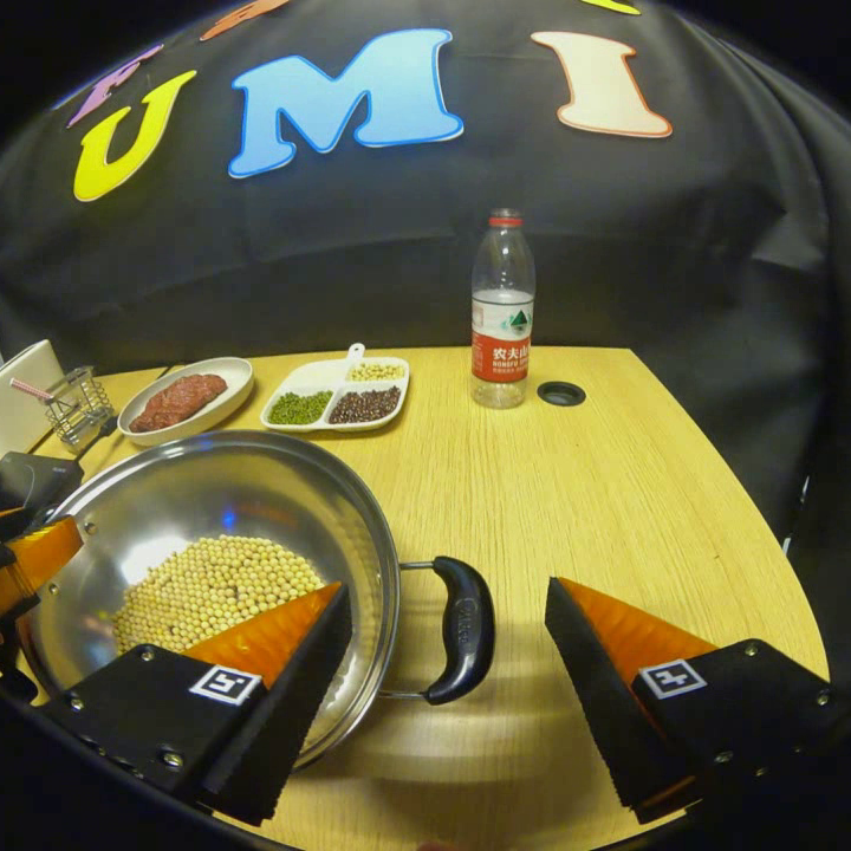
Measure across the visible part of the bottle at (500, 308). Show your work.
Real size ~ 5.8 cm
Endpoints: (471, 308), (533, 308)
Size in the image = 533 - 471 = 62 px
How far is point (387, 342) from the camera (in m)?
0.55
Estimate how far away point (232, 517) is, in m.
0.25
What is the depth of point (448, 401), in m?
0.41
